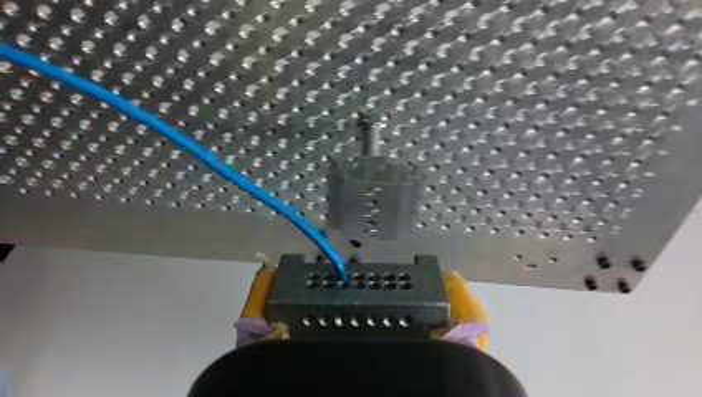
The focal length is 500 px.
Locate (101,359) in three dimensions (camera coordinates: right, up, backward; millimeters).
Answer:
(-351, -206, -700)

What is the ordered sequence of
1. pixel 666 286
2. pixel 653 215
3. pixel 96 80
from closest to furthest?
pixel 96 80
pixel 653 215
pixel 666 286

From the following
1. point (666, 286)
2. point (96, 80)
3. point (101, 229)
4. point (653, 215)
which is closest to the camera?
point (96, 80)

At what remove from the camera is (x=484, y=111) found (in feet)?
1.074

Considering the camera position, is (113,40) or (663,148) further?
(663,148)

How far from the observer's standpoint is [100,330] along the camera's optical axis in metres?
0.735

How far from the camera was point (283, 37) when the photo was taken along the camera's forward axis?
0.984 ft

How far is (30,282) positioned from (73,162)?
497 millimetres

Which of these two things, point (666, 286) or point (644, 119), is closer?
point (644, 119)

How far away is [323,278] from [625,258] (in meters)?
0.372

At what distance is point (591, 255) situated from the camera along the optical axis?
1.365ft

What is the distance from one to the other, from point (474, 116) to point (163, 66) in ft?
0.667

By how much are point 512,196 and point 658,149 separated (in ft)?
0.326

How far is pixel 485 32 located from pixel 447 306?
223 mm

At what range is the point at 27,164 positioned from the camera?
38.0 cm

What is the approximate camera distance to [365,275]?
128 mm

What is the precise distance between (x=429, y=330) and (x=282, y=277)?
4.0 centimetres

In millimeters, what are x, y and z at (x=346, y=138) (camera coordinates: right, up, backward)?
(-4, 52, -348)

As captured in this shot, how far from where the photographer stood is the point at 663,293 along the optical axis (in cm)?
103.3

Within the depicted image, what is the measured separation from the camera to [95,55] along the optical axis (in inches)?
12.36

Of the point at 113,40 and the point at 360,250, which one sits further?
the point at 360,250

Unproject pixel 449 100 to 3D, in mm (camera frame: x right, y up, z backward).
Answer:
(63, 73, -324)

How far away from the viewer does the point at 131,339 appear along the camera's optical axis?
72.7 cm
